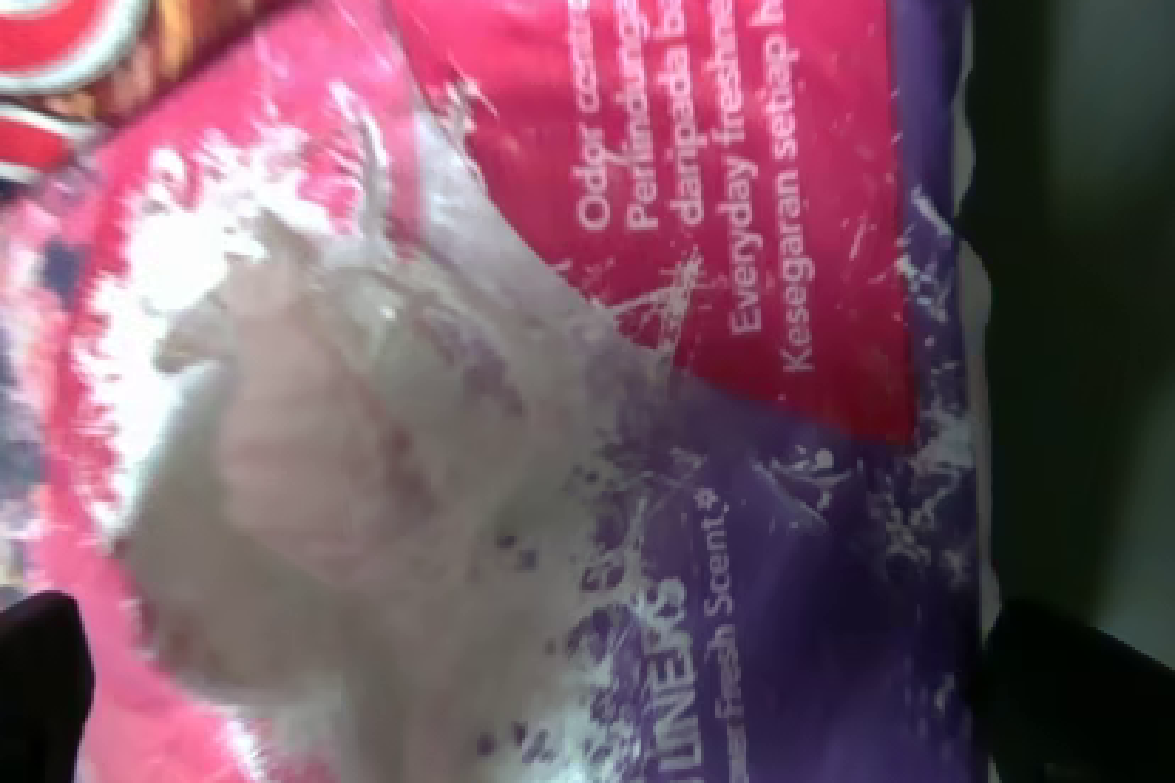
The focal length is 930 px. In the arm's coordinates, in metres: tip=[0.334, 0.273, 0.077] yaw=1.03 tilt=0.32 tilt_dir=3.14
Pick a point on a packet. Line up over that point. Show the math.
Packet: pixel (461, 424)
Where the gripper would land: (518, 645)
Offset right in the image: about -0.008 m
Offset up in the image: about 0.022 m
Image right, in the arm's axes = (cos(yaw), sin(yaw)) = (cos(1.03), sin(1.03)) = (0.515, 0.857)
Image up, in the arm's axes = (-sin(yaw), cos(yaw)) = (-0.857, 0.515)
Move = offset right * image right + offset up * image up = -0.008 * (0.515, 0.857) + 0.022 * (-0.857, 0.515) = (-0.023, 0.004) m
Target = tip + move = (0.334, 0.273) + (-0.023, 0.004) = (0.311, 0.277) m
Length of the move = sqrt((-0.023)^2 + 0.004^2) = 0.023 m
Already lined up (within 0.02 m)? 0.023 >= 0.02, so no
